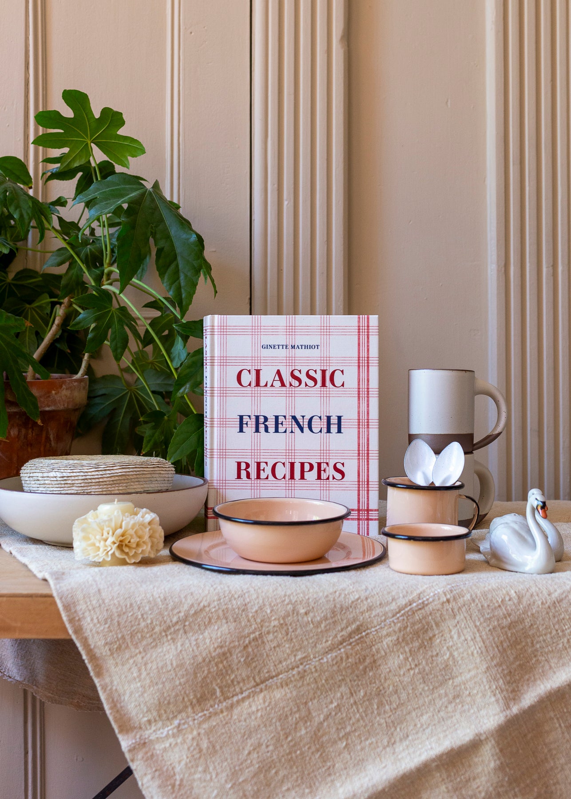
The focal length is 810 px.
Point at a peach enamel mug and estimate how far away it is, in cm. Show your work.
Location: (425, 503)
Edges: (387, 499), (479, 509)
Size in the image = √((479 − 387)² + (509 − 499)²) = 93 px
True size ≈ 11.1 cm
Distance from the camera = focal length × true size / size in the image = 810 × 11.1 / 93 = 96.7 cm
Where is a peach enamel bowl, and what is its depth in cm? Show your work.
Location: (281, 527)
Edges: (220, 527), (340, 527)
Size in the image = 340 − 220 = 120 px
True size ≈ 13.2 cm
Distance from the camera = focal length × true size / size in the image = 810 × 13.2 / 120 = 89.1 cm
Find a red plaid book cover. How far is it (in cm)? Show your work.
Location: (293, 411)
Edges: (257, 317), (349, 531)
Size in the image = √((349 − 257)² + (531 − 317)²) = 233 px
True size ≈ 30.8 cm
Distance from the camera = focal length × true size / size in the image = 810 × 30.8 / 233 = 107.1 cm
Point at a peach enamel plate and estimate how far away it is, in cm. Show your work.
Location: (237, 565)
Edges: (171, 554), (382, 557)
Size in the image = √((382 − 171)² + (557 − 554)²) = 211 px
True size ≈ 24.3 cm
Distance from the camera = focal length × true size / size in the image = 810 × 24.3 / 211 = 93.3 cm
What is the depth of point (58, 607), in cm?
80.6
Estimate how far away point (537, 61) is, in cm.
150.9
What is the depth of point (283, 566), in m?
0.884
